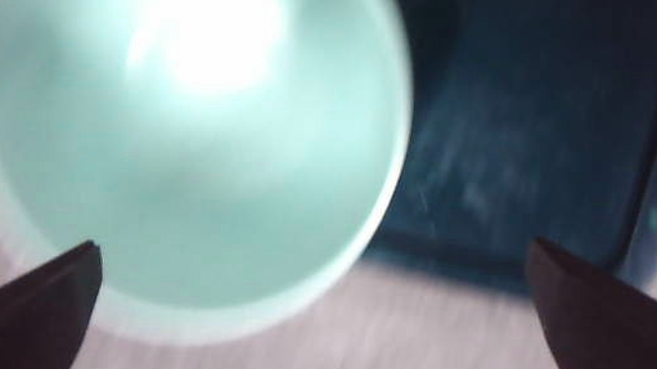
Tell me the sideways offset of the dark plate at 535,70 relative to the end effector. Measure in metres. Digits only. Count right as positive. 0.071
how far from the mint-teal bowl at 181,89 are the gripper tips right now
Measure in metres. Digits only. 0.098
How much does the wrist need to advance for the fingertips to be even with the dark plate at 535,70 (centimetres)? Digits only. 7.8
